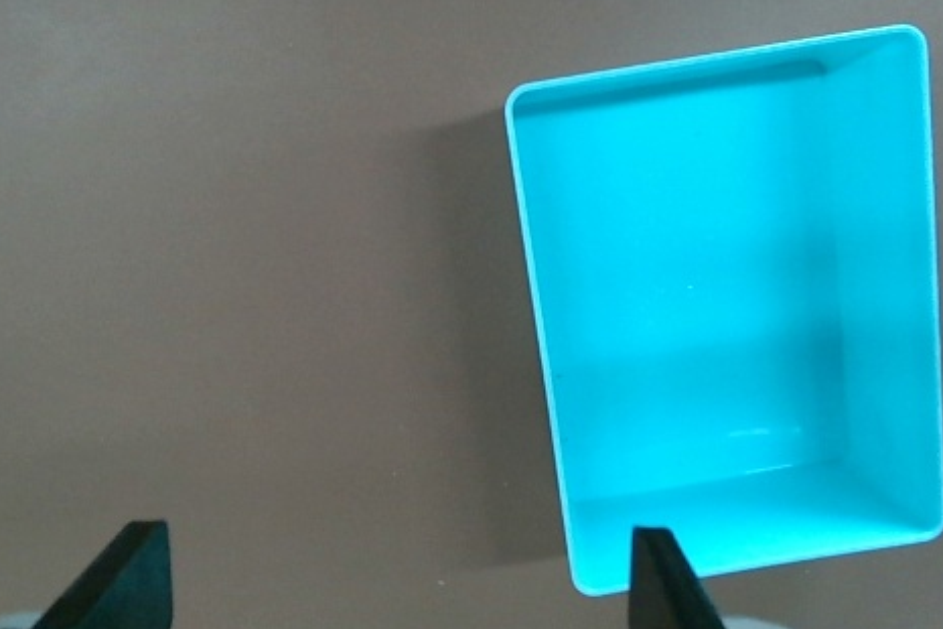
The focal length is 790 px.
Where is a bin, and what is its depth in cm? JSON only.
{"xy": [718, 297], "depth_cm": 56.2}
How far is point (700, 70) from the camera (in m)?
0.496
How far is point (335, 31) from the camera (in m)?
0.524
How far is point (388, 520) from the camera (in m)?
0.587
